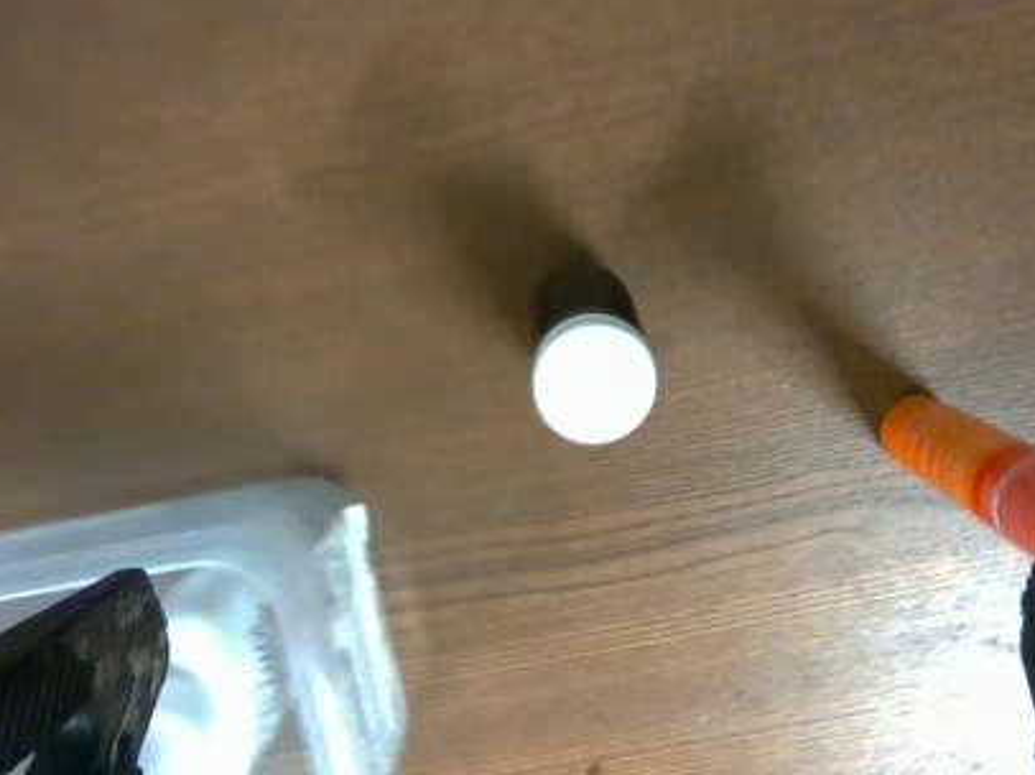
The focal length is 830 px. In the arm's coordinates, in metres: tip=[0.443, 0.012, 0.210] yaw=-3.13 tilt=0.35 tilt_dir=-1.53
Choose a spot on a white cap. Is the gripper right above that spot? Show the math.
White cap: at (595, 358)
Spot straight below the gripper: (567, 424)
Gap right in the image ≈ 0.007 m
Gap up in the image ≈ 0.017 m
Image right, in the arm's axes = (cos(yaw), sin(yaw)) = (cos(-3.13), sin(-3.13)) = (-1.000, -0.012)
Image up, in the arm's axes = (-sin(yaw), cos(yaw)) = (0.012, -1.000)
Move = gap right × image right + gap up × image up = 0.007 × (-1.000, -0.012) + 0.017 × (0.012, -1.000) = (-0.007, -0.017) m
Target = tip + move = (0.443, 0.012) + (-0.007, -0.017) = (0.436, -0.005) m
Length of the move = √((-0.007)² + (-0.017)²) = 0.018 m
Lined up (within 0.02 m)? 0.018 < 0.02, so yes
